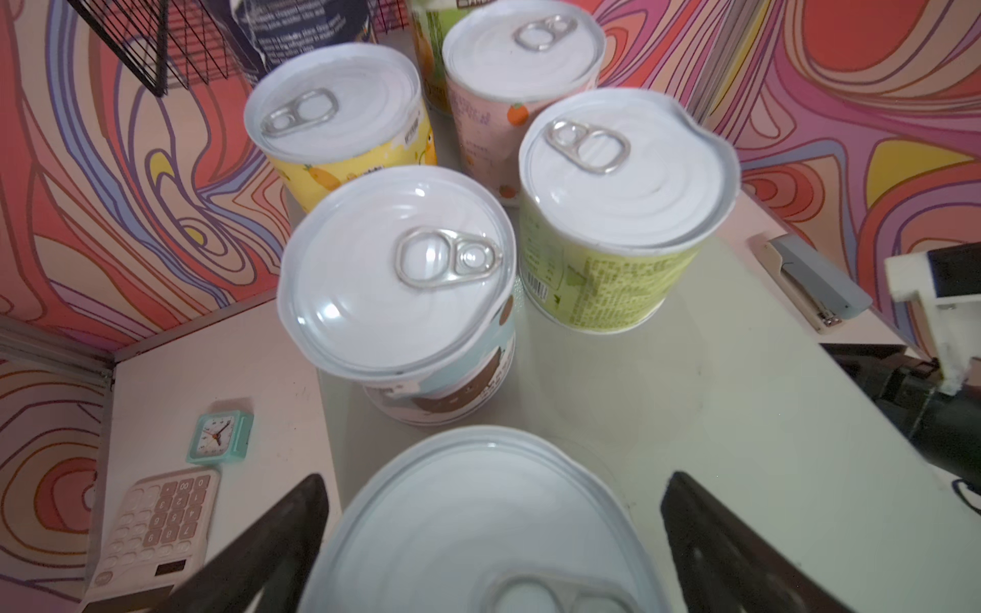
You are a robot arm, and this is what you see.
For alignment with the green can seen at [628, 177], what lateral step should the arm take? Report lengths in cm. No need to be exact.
5 centimetres right

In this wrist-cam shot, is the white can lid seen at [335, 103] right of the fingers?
no

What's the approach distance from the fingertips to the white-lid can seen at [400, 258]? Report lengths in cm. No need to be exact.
about 4 centimetres

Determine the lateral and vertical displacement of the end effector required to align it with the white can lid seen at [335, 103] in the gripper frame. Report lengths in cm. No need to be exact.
7 centimetres left, then 9 centimetres up

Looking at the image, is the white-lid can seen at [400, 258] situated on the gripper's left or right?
left

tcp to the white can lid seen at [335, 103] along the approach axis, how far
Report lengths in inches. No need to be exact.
about 4 inches

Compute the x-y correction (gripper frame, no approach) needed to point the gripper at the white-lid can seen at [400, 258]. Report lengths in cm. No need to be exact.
3 centimetres left, then 5 centimetres up

